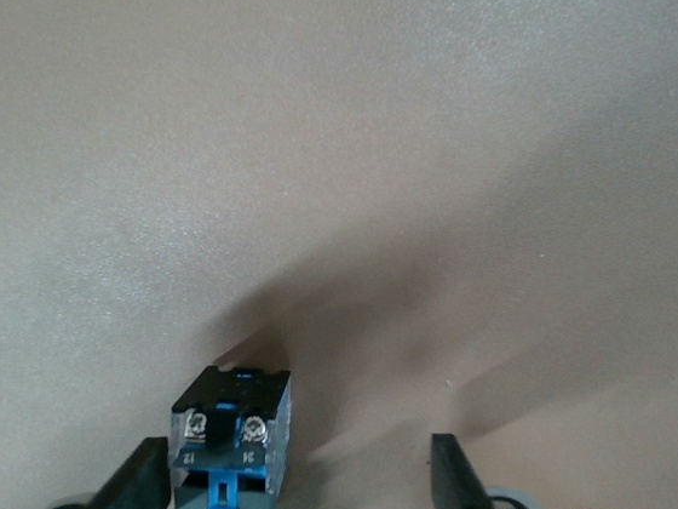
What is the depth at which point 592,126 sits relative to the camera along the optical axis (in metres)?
0.13

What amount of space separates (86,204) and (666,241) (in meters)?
0.18

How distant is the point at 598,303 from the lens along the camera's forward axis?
14.6 centimetres

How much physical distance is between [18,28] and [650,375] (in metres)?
0.22

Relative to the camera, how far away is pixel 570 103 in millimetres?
132

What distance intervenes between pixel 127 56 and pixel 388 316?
109 mm

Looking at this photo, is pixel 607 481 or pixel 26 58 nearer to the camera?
pixel 26 58

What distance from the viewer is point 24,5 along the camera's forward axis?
0.13m

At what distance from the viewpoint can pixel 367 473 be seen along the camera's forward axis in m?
0.17

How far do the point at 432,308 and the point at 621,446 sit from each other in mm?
83

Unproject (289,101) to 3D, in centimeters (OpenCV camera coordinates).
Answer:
(-1.4, -4.4, 13.5)

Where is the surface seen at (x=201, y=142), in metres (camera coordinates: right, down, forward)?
(-0.041, -0.033, 0.139)

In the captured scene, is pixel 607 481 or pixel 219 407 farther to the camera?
pixel 607 481

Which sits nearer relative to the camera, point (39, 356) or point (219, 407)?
point (219, 407)

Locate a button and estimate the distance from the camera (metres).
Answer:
(222, 493), 0.127 metres

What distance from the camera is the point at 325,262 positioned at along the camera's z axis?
0.481ft

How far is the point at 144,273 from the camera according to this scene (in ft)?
0.49

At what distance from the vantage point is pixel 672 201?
0.14m
